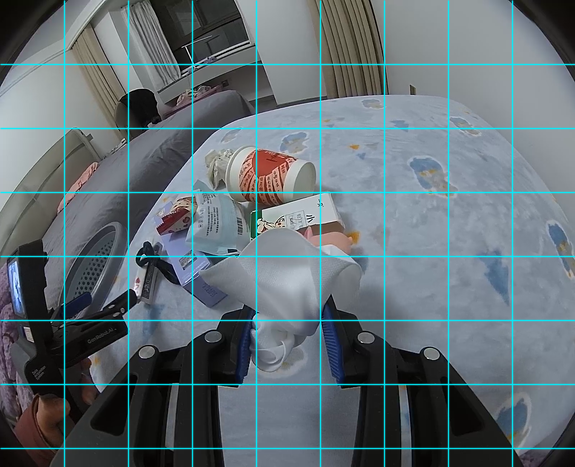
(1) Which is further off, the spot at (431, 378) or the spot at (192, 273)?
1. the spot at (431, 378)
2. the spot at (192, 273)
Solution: 2
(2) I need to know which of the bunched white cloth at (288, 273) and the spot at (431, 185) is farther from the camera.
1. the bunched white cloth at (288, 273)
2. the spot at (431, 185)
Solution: 2
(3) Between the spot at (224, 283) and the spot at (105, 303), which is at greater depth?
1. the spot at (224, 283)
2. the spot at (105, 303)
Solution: 2
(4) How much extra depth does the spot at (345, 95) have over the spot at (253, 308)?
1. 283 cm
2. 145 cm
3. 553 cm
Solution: 2
